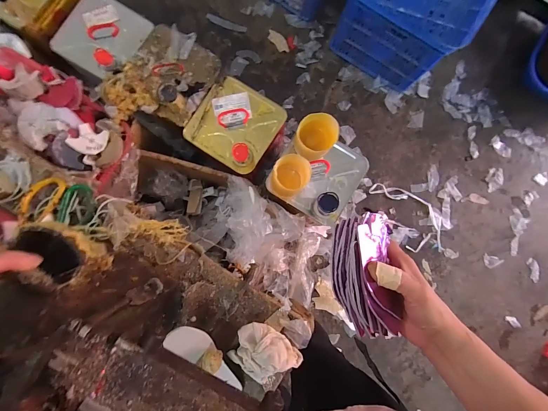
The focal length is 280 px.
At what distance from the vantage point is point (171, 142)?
113.8 centimetres

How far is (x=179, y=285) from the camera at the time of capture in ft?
1.50

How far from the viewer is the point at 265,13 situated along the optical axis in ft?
4.03

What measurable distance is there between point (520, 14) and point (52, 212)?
5.886 feet

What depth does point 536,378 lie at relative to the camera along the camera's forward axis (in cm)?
125.0

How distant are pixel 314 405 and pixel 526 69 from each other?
4.851 feet

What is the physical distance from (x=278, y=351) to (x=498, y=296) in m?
1.24

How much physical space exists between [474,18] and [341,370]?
98.3 cm

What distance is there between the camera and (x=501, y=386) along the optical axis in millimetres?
264

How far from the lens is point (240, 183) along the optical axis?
0.83 m

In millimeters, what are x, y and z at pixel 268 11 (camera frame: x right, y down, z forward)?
(-24, -850, 1229)

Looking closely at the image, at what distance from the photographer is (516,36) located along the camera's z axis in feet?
3.98

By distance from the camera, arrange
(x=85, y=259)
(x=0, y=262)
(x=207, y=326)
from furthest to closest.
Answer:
(x=207, y=326)
(x=85, y=259)
(x=0, y=262)

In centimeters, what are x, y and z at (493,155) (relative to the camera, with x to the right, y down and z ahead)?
(95.2, -21.5, 121.6)

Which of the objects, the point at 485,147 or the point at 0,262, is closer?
the point at 0,262

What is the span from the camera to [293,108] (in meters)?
1.20

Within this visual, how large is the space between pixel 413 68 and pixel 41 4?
1249mm

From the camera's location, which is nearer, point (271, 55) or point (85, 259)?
point (85, 259)

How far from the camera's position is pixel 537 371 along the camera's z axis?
1.25 meters

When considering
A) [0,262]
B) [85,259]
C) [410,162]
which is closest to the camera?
[0,262]

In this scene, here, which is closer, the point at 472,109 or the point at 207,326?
the point at 207,326

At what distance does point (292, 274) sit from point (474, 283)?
88.9 cm

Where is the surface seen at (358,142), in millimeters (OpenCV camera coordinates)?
(368, -276, 1221)
